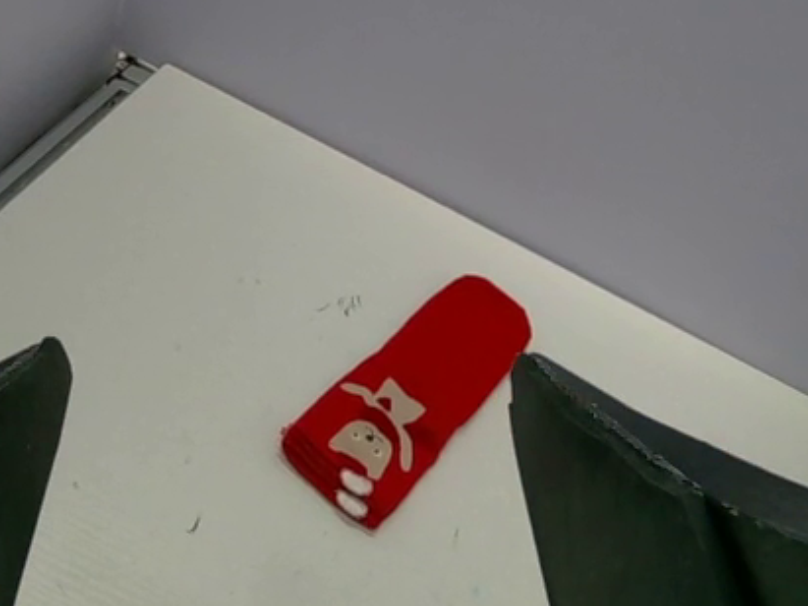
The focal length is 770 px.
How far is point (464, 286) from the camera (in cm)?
62.8
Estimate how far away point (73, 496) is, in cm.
42.5
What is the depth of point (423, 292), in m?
0.627
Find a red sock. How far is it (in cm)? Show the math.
Position in the image: (380, 427)
Opposite edges: (374, 355), (453, 434)
Apparent size = √((453 - 374)² + (434 - 355)²) = 112 px
Actual size ≈ 7.8 cm
Distance from the camera = focal length · actual size / apparent size = 770 · 7.8 / 112 = 53.6 cm
